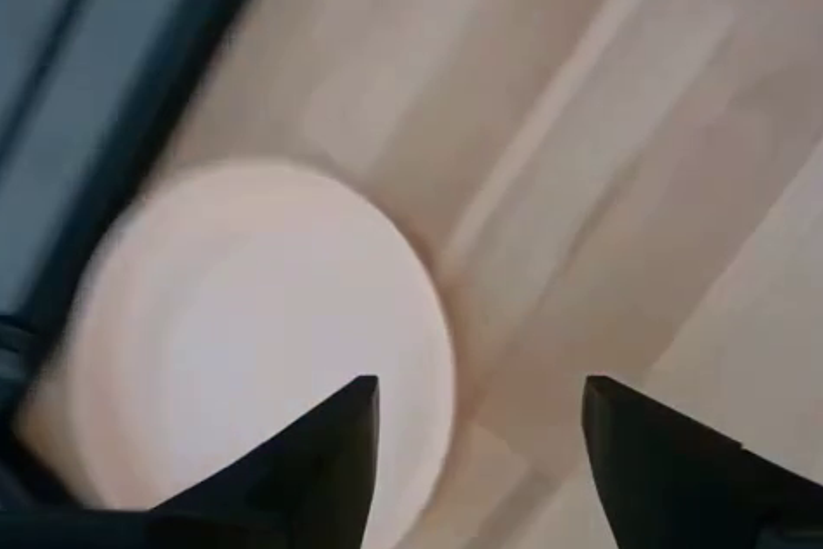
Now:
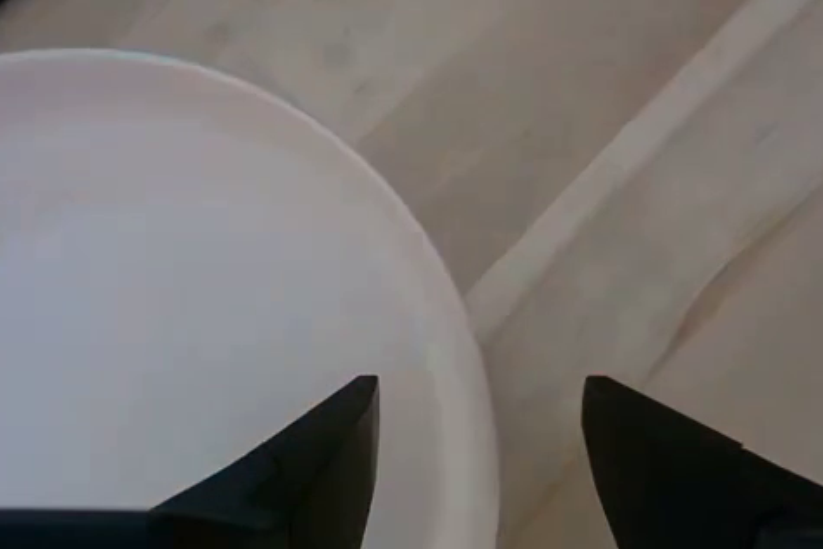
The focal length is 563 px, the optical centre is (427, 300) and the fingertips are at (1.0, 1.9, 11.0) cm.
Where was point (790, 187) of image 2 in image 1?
[639, 137]
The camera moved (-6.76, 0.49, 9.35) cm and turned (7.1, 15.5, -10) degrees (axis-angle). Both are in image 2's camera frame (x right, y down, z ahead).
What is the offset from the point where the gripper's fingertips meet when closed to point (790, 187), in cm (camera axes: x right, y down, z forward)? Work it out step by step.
In image 1: (639, 137)
Lens distortion: small
Corrected for the turn = (639, 137) rotated by (-7.1, -15.5, 10) degrees = (492, 241)
Disparity in x = 492 − 790 = -298 px
Pixels from centre = 492 − 427 = 65 px
Depth = (focal length × move right − pixels from centre × move ahead) ÷ disparity = (563 × (-6.76) − 65 × 9.35) ÷ (-298) = (-3805.88 − 607.75) ÷ (-298) = -4413.63 ÷ (-298) = 14.8 cm
Right of the camera ≈ 9.7 cm
Down from the camera ≈ -3.0 cm
From the fingertips = (right, down, depth) − fingertips = (9.7, -3.0, 14.8) − (1.0, 1.9, 11.0) = (8.7, -4.9, 3.8) cm
Would closing now pinch that exact spot? no
